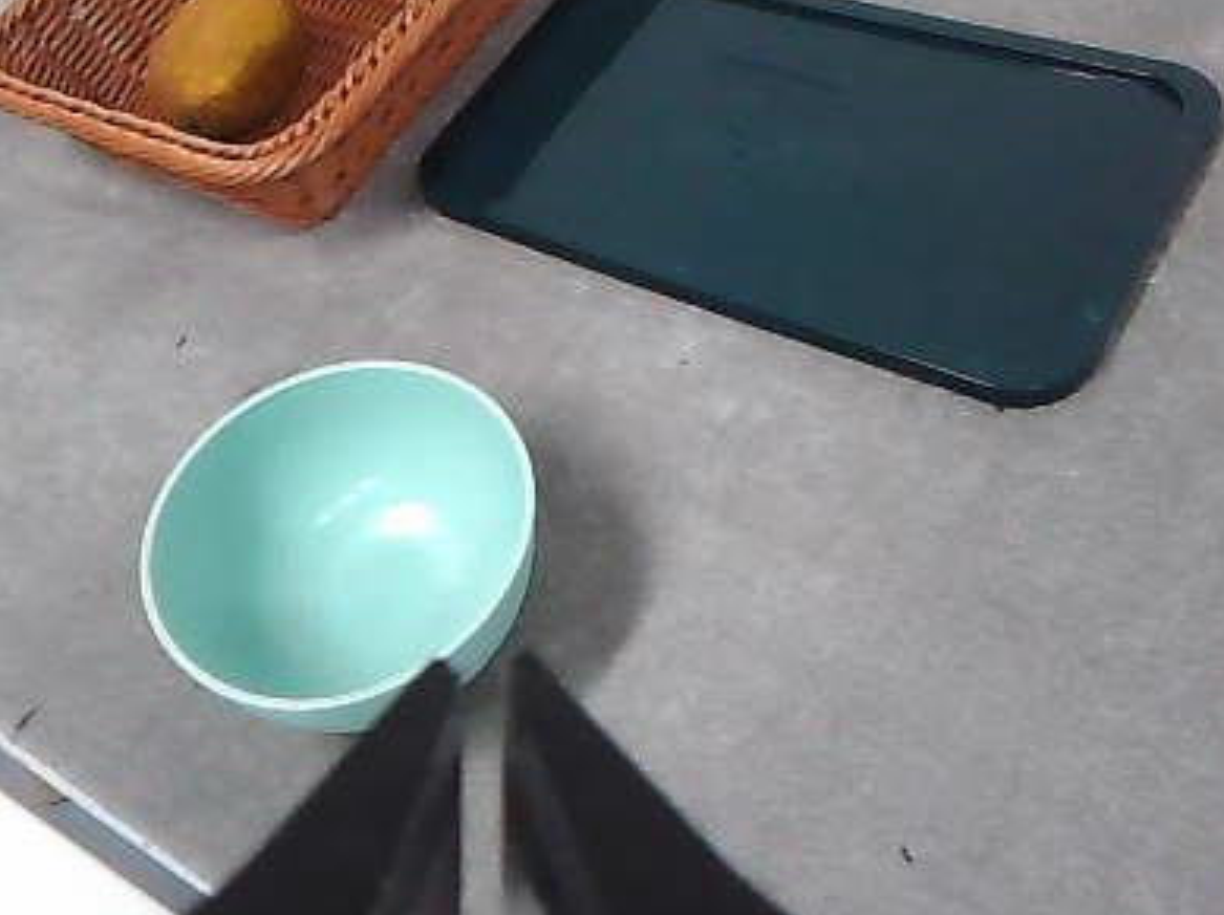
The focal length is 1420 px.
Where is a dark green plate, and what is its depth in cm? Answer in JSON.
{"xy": [929, 196], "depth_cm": 50.9}
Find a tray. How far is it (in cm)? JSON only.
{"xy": [55, 61], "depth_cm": 62.1}
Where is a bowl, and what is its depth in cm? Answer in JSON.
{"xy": [341, 532], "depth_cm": 45.6}
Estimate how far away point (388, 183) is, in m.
0.583
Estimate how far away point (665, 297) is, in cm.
51.2
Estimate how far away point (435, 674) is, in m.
0.120
